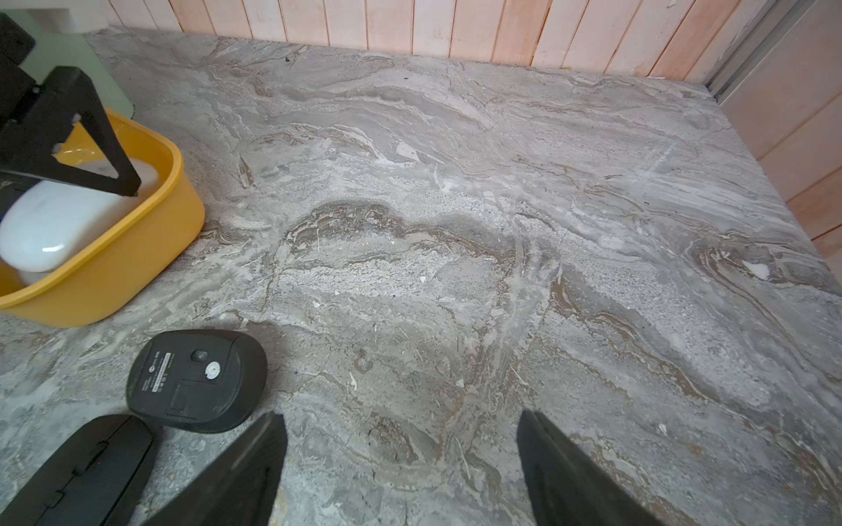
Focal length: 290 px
| TCP move to the mouse located at (86, 486) (L/R, U/D, F/B) | Left 18.5 centimeters, then down 9.9 centimeters, then forward 3.3 centimeters |
